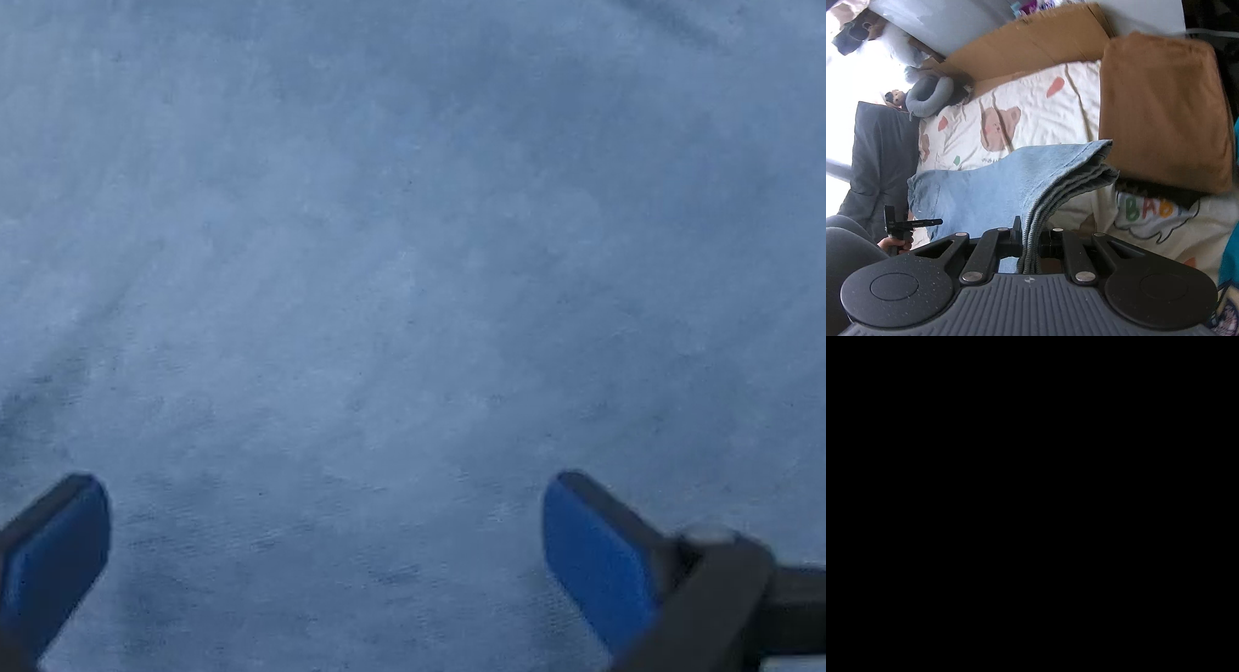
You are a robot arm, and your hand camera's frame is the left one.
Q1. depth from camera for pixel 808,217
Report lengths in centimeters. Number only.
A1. 25.3

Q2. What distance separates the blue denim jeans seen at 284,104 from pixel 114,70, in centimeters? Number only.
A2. 4.3

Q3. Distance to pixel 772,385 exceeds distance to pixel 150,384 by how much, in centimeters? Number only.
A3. 4.8

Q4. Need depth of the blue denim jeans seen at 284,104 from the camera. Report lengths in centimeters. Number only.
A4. 21.2

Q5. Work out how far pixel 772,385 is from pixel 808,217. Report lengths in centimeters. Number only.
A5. 5.4

